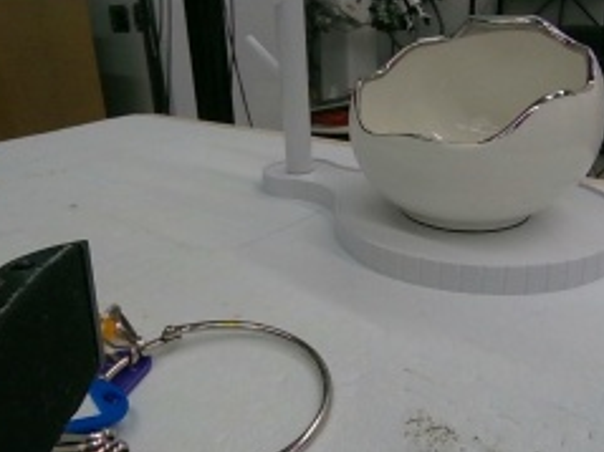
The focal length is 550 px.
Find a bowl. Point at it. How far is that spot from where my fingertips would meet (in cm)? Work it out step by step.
Where the fingertips would meet: pixel (343, 281), depth: about 11.2 cm
Bowl: pixel (476, 114), depth: about 34.7 cm
Forward = object depth - fingertip depth = 34.7 - 11.2 = 23.5 cm
Right of the fingertips: about 10.4 cm
Down from the fingertips: about -8.8 cm
Straight-line distance = sqrt(forward^2 + right^2 + down^2) = sqrt(23.5^2 + 10.4^2 + (-8.8)^2) = 27.2 cm
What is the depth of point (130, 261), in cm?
31.8
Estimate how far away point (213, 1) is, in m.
1.459
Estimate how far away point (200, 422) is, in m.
0.190
